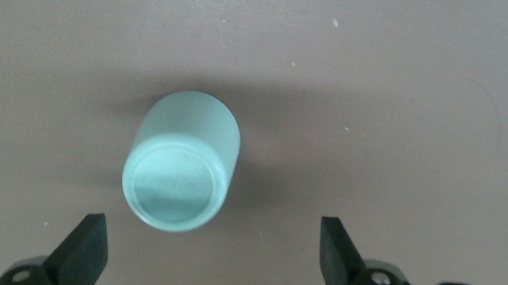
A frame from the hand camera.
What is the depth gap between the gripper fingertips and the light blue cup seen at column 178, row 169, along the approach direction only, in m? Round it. Something like 0.03 m.
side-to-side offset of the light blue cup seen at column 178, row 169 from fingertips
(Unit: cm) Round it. Probably 2 cm left.
